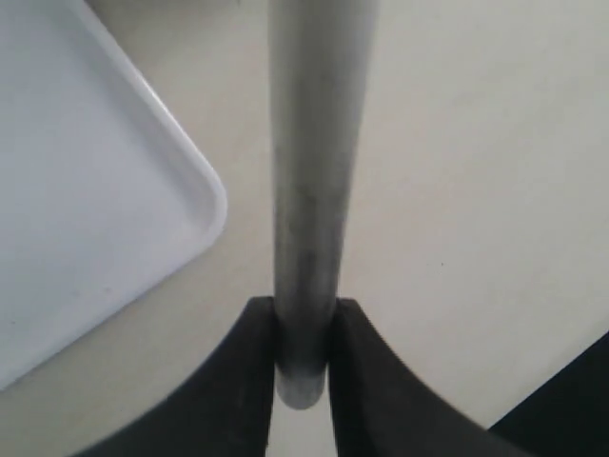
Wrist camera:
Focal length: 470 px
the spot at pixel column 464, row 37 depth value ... 250 millimeters
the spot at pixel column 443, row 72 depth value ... 254 millimeters
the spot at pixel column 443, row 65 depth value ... 252 millimeters
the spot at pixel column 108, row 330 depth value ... 264 millimeters
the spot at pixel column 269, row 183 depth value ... 254 millimeters
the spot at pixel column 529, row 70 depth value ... 261 millimeters
